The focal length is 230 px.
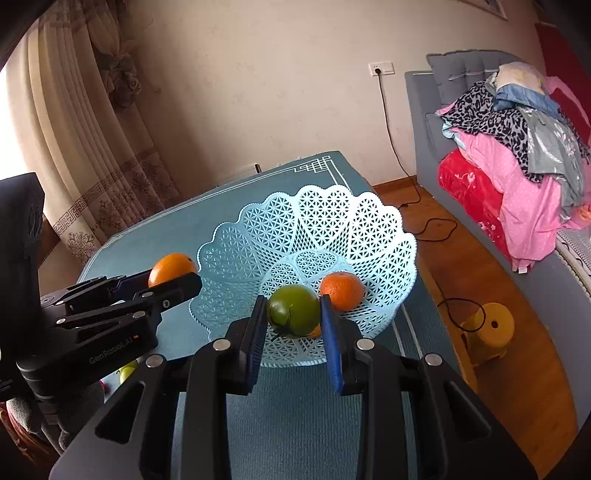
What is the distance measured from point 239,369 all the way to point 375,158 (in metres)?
1.61

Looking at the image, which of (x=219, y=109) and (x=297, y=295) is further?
(x=219, y=109)

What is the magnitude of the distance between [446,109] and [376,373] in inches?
60.08

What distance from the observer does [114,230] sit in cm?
72.5

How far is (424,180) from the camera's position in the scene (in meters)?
1.39

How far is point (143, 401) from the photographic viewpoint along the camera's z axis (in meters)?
0.04

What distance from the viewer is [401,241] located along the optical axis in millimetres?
188

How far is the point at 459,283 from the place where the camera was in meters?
0.87

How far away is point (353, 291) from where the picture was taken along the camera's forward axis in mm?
180

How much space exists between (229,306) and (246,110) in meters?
1.31

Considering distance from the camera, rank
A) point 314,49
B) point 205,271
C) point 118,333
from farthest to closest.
point 314,49 > point 205,271 > point 118,333

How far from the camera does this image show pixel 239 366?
7.0 centimetres

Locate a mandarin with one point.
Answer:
[342,292]

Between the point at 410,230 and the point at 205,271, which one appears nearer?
the point at 205,271

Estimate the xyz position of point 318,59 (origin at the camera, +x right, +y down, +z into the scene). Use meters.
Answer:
(0.151, -1.082, 1.005)

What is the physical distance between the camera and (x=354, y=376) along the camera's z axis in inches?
2.61

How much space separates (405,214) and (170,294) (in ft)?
4.83

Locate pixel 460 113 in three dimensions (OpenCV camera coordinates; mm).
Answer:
(956, -743, 873)
